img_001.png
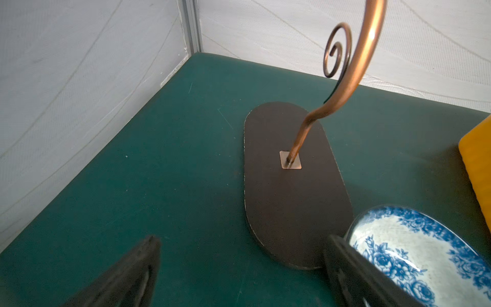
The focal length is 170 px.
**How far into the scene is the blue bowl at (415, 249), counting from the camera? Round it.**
About 0.15 metres from the camera.

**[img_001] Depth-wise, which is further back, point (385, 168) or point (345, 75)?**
Point (385, 168) is the more distant one.

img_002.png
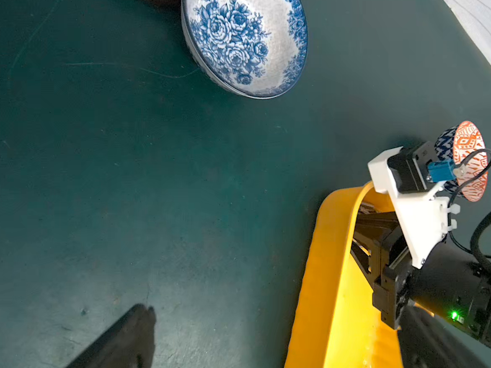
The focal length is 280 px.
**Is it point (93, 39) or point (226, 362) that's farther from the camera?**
Point (226, 362), it's more distant.

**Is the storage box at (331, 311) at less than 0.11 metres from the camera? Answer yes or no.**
No

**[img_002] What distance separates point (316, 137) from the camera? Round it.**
Point (316, 137) sits about 0.31 metres away.

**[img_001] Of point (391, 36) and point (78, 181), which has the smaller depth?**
The closer one is point (78, 181).

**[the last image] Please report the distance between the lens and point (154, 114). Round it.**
Point (154, 114) sits about 0.23 metres away.

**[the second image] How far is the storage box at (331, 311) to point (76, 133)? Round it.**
I get 0.23 metres.

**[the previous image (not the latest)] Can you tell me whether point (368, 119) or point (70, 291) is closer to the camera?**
Should be point (70, 291).

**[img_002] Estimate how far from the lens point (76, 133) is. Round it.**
Approximately 0.21 metres.

